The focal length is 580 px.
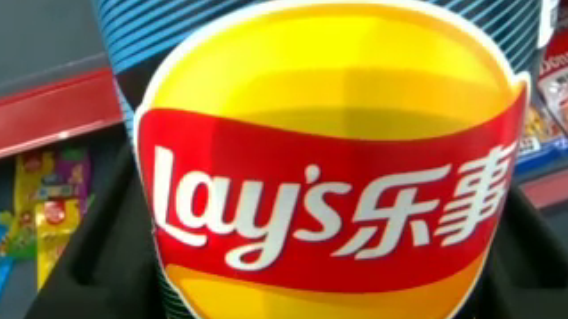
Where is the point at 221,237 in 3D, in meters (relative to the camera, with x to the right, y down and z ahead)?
(-0.006, 0.008, 0.057)

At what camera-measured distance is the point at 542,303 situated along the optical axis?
0.217ft

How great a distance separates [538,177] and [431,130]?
30.08 inches

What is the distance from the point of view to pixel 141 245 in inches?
2.91

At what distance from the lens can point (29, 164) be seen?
803mm

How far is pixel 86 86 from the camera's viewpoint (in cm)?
37.3

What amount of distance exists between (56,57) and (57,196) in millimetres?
453

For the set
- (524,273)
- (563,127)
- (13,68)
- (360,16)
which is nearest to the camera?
(360,16)

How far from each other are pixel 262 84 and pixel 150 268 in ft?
0.114

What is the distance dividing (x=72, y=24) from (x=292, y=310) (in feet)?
1.239

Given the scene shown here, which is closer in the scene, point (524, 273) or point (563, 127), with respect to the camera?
point (524, 273)

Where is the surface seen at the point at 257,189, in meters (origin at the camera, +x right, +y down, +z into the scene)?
(-0.002, 0.003, 0.053)

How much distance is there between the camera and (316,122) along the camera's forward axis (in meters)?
0.049

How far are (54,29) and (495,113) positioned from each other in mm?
390

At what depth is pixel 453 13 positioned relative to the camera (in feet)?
0.154

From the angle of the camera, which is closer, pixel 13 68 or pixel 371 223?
pixel 371 223

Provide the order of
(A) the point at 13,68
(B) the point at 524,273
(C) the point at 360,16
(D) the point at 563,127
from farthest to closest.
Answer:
(D) the point at 563,127 → (A) the point at 13,68 → (B) the point at 524,273 → (C) the point at 360,16

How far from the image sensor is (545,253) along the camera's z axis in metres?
0.074

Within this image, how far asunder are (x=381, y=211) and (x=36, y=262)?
77.8 centimetres

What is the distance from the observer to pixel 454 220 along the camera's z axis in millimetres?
57

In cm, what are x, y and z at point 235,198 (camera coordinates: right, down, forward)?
(-0.5, 0.4, 5.4)

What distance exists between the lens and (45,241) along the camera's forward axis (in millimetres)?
748
